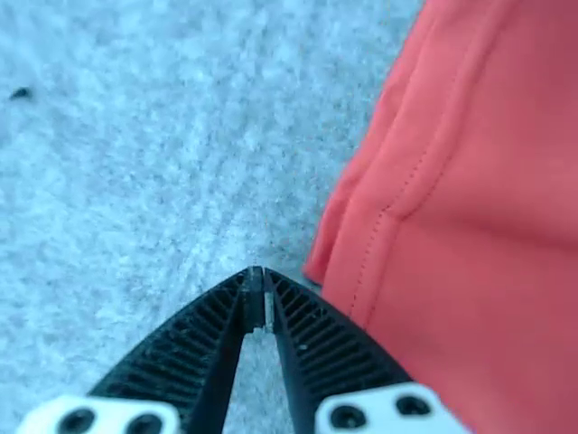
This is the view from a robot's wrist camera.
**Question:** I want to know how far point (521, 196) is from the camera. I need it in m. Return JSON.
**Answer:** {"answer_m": 0.125}

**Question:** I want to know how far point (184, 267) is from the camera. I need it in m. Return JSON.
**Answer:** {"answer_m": 0.136}

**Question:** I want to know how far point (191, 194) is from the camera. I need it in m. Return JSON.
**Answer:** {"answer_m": 0.131}

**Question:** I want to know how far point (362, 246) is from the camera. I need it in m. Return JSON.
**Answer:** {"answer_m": 0.128}

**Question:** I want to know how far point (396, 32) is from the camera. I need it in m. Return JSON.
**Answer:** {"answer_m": 0.119}

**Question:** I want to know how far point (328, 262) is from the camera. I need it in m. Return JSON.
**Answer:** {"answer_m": 0.131}

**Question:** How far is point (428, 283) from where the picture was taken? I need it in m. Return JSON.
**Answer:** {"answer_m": 0.131}

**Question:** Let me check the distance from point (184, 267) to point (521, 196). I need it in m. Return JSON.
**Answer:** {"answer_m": 0.107}

